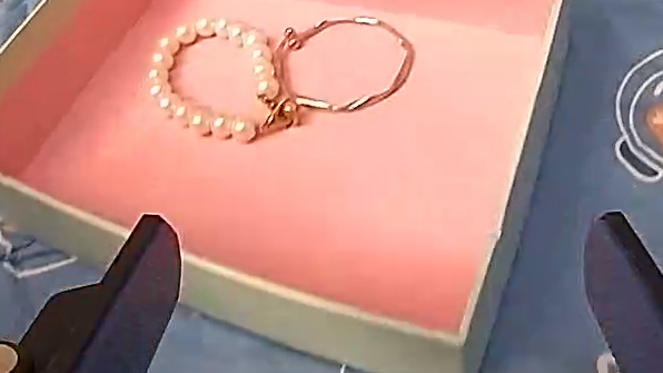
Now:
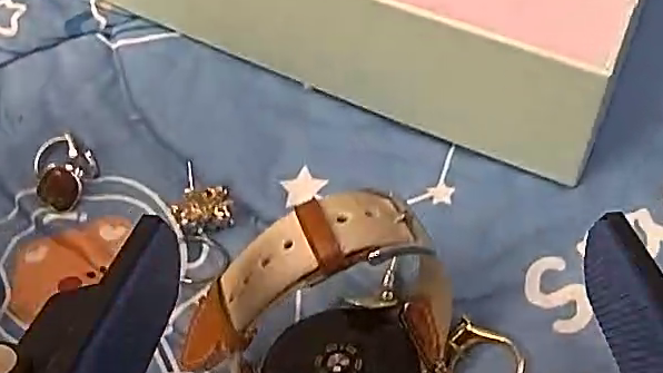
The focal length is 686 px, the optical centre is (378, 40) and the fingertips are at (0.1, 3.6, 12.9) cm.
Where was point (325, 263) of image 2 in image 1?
out of view
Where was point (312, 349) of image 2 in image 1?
out of view
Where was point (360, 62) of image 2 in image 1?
[236, 306]
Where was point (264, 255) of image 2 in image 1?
out of view
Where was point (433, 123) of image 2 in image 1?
[317, 351]
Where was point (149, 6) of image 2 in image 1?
[41, 237]
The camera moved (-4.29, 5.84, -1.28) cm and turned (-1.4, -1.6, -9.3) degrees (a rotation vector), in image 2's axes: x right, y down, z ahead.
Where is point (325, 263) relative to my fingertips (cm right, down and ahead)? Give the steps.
Match in image 1: out of view, so can't triangulate
Estimated depth ≈ 12.5 cm
Right of the camera = (x - centre x) * depth / focal length = (325 - 378) * 12.5 / 686 = -1.0 cm
Down from the camera = (y - centre y) * depth / focal length = (263 - 40) * 12.5 / 686 = 4.1 cm
From the fingertips = (right, down, depth) - fingertips = (-1.0, 4.1, 12.5) - (0.1, 3.6, 12.9) = (-1.1, 0.5, -0.4) cm
Between the fingers? yes
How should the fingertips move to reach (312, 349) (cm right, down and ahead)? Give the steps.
Match in image 1: out of view, so can't triangulate
Estimated depth ≈ 15.9 cm
Right of the camera ≈ -1.7 cm
Down from the camera ≈ 7.7 cm
From the fingertips = (right, down, depth) - fingertips = (-1.7, 7.7, 15.9) - (0.1, 3.6, 12.9) = (-1.8, 4.1, 3.0) cm
Between the fingers? no
